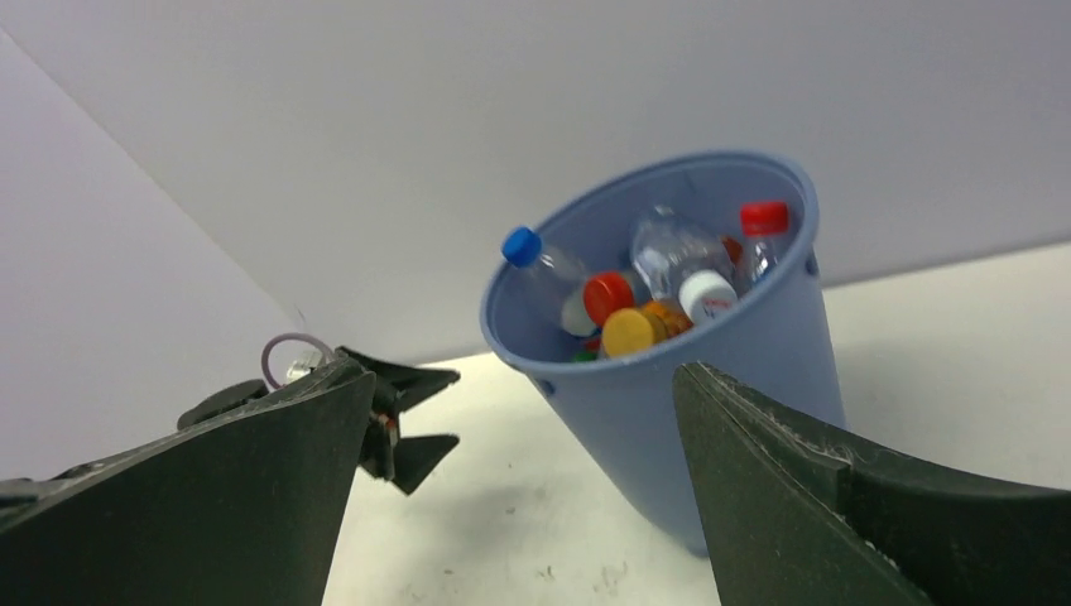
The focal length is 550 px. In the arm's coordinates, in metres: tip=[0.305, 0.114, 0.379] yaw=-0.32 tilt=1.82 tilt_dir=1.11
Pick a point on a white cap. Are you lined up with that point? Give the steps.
White cap: at (707, 296)
Where the gripper would land if lowered vertically: below the picture
Gap right in the picture: about 0.058 m
Gap up in the picture: about 0.166 m
Picture right, in the arm's axes = (cos(yaw), sin(yaw)) = (cos(-0.32), sin(-0.32)) = (0.949, -0.315)
Picture up, in the arm's axes = (-sin(yaw), cos(yaw)) = (0.315, 0.949)
Move = gap right * picture right + gap up * picture up = 0.058 * (0.949, -0.315) + 0.166 * (0.315, 0.949) = (0.107, 0.139) m
Goal = tip + move = (0.305, 0.114) + (0.107, 0.139) = (0.412, 0.253) m
Distance to move = sqrt(0.107^2 + 0.139^2) = 0.175 m
Lined up (within 0.02 m)? 0.175 >= 0.02, so no
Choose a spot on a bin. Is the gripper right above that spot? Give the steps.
Bin: at (768, 344)
Where the gripper would land if lowered vertically: below the picture
Gap right in the picture: about 0.077 m
Gap up in the picture: about 0.133 m
Picture right, in the arm's axes = (cos(yaw), sin(yaw)) = (cos(-0.32), sin(-0.32)) = (0.949, -0.315)
Picture up, in the arm's axes = (-sin(yaw), cos(yaw)) = (0.315, 0.949)
Move = gap right * picture right + gap up * picture up = 0.077 * (0.949, -0.315) + 0.133 * (0.315, 0.949) = (0.115, 0.102) m
Goal = tip + move = (0.305, 0.114) + (0.115, 0.102) = (0.420, 0.216) m
Distance to move = sqrt(0.115^2 + 0.102^2) = 0.154 m
Lined up (within 0.02 m)? 0.154 >= 0.02, so no
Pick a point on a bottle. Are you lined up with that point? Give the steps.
Bottle: at (556, 272)
Where the gripper would land if lowered vertically: below the picture
Gap right in the picture: about -0.040 m
Gap up in the picture: about 0.269 m
Picture right, in the arm's axes = (cos(yaw), sin(yaw)) = (cos(-0.32), sin(-0.32)) = (0.949, -0.315)
Picture up, in the arm's axes = (-sin(yaw), cos(yaw)) = (0.315, 0.949)
Move = gap right * picture right + gap up * picture up = -0.040 * (0.949, -0.315) + 0.269 * (0.315, 0.949) = (0.047, 0.268) m
Goal = tip + move = (0.305, 0.114) + (0.047, 0.268) = (0.352, 0.382) m
Distance to move = sqrt(0.047^2 + 0.268^2) = 0.272 m
Lined up (within 0.02 m)? 0.272 >= 0.02, so no
